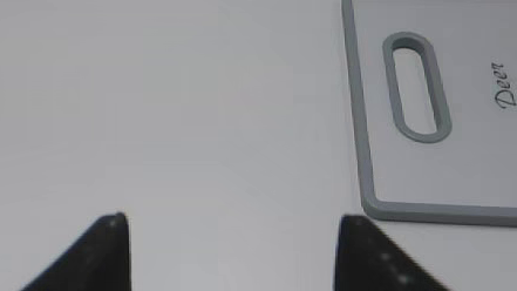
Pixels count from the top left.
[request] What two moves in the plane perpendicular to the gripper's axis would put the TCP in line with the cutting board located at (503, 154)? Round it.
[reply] It's 19cm to the right and 10cm down.
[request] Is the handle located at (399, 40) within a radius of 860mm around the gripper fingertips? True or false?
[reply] true
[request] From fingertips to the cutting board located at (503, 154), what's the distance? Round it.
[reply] Estimated at 34cm.
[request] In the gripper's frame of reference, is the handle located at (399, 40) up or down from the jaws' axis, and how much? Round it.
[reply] Go 4cm down.
